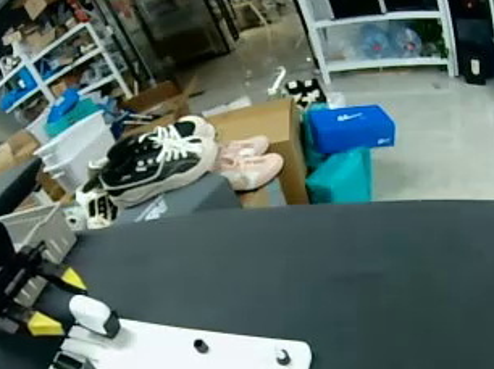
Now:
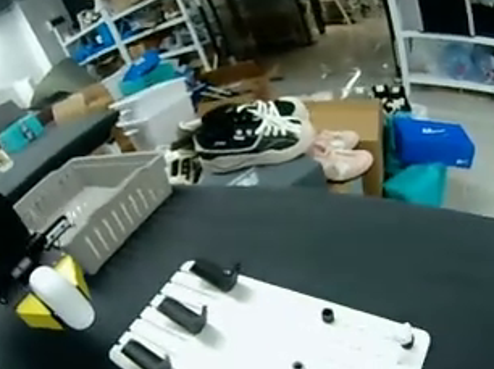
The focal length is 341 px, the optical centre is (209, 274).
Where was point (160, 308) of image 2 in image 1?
[56, 365]
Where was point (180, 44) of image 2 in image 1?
[99, 76]
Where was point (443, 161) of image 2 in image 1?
[364, 145]
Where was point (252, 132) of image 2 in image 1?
[154, 161]
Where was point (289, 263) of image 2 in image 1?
[172, 296]
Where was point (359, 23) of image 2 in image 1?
[275, 22]
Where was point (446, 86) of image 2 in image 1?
[365, 68]
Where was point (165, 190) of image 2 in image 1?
[68, 240]
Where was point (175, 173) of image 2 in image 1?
[93, 213]
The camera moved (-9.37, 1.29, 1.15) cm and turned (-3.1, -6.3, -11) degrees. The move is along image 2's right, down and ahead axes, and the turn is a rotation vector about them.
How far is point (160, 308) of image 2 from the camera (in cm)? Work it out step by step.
Same point in image 1: (56, 365)
Lens distortion: too large to triangulate
Depth by eye ≈ 35.9 cm
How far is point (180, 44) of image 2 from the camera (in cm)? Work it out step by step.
Same point in image 1: (99, 76)
Lens distortion: too large to triangulate
Depth by eye ≈ 307.2 cm
